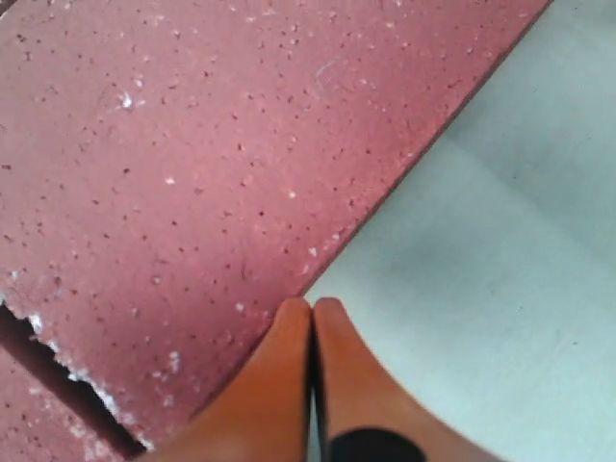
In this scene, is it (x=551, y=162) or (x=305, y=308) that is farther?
(x=551, y=162)

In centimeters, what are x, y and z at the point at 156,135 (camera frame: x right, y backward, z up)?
(-4.1, -13.2, 2.1)

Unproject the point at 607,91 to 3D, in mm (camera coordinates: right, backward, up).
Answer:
(124, -197, 48)

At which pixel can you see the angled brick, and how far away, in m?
[192,173], 0.129 m

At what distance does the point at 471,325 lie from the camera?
0.17 metres

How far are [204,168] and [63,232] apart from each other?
0.131ft

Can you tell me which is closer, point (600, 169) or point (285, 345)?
point (285, 345)

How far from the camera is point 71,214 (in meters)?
0.13

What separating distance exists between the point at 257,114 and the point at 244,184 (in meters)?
0.02

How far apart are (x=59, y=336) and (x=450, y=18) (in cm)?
13.7

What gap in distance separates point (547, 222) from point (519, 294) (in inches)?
1.19

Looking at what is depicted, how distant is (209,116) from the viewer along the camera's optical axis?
133mm

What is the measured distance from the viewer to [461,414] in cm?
16.5

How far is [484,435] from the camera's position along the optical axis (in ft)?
0.54

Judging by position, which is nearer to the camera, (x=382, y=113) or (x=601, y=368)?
(x=382, y=113)

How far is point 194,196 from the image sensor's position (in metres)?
0.13

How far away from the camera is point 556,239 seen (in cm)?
18.2

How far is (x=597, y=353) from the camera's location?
0.17m
